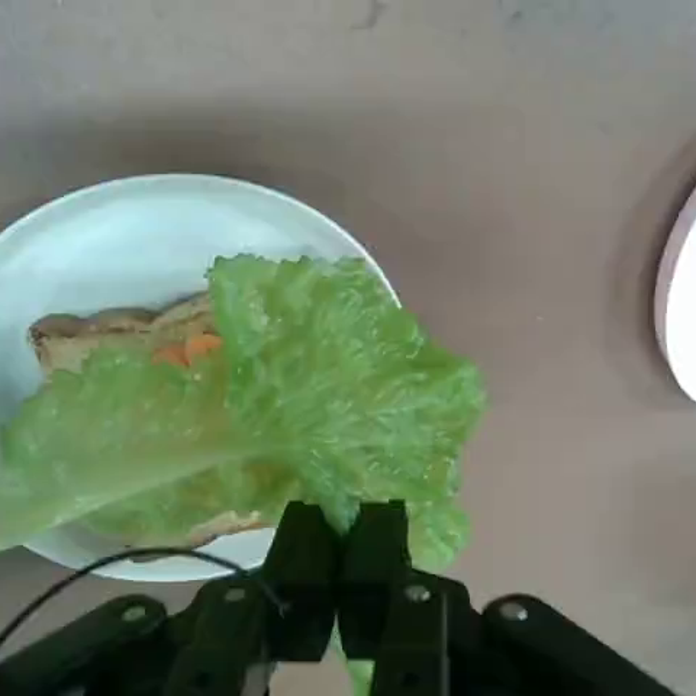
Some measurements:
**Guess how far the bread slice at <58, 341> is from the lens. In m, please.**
0.199 metres.

